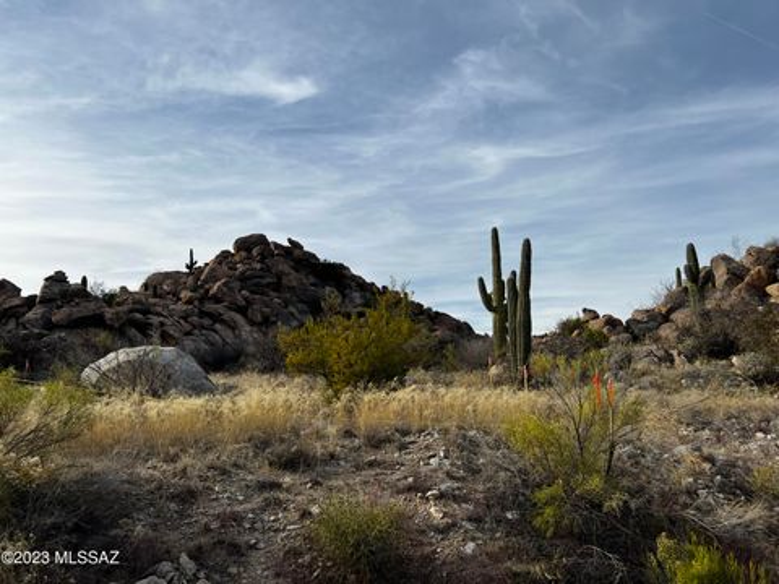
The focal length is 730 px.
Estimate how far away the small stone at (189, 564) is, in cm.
562.1
